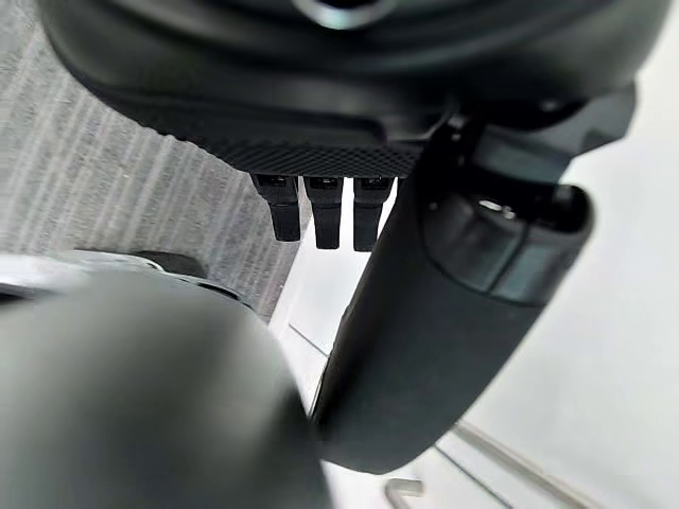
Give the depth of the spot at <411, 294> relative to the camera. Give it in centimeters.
4.7 cm

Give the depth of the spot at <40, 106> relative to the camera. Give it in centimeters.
47.6 cm

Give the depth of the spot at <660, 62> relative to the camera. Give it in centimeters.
17.4 cm

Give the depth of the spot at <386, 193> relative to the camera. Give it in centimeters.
12.4 cm

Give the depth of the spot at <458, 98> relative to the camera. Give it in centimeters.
4.5 cm

